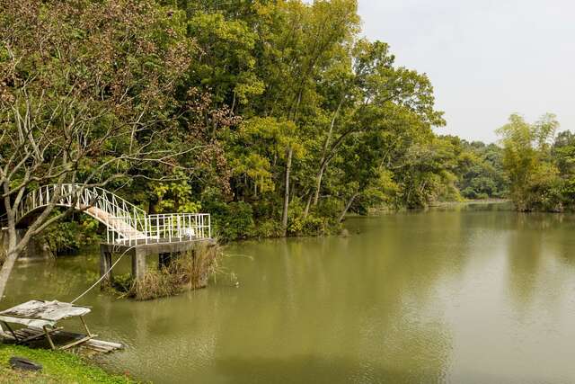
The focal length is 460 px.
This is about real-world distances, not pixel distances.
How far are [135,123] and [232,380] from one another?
16.1 feet

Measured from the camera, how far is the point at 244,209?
79.0ft

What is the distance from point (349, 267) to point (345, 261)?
136cm

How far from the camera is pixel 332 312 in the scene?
1116 cm

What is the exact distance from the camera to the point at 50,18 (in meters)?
8.29

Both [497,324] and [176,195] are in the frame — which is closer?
[497,324]

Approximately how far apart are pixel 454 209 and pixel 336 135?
32.4 metres

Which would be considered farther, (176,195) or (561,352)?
(176,195)

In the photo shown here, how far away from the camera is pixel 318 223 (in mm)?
26500

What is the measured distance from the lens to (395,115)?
2552 centimetres

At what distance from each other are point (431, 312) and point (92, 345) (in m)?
7.58

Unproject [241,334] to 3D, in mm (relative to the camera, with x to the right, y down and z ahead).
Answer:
(-949, 2931, 9539)

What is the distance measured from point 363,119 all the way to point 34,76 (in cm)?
1960

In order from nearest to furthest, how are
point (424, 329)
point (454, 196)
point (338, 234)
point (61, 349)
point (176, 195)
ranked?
1. point (61, 349)
2. point (424, 329)
3. point (176, 195)
4. point (338, 234)
5. point (454, 196)

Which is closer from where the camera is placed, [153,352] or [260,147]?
[153,352]

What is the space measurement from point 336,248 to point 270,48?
35.1 ft

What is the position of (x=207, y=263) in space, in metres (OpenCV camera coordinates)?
(-2.29, 2.04, 13.22)

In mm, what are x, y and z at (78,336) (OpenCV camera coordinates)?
(-3910, 2707, 8703)

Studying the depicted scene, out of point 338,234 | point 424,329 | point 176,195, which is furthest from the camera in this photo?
point 338,234

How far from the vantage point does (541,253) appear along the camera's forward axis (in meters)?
20.2

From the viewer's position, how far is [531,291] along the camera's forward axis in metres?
13.3

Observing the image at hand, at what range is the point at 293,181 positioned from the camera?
90.8 feet

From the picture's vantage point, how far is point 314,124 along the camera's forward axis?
88.2 ft
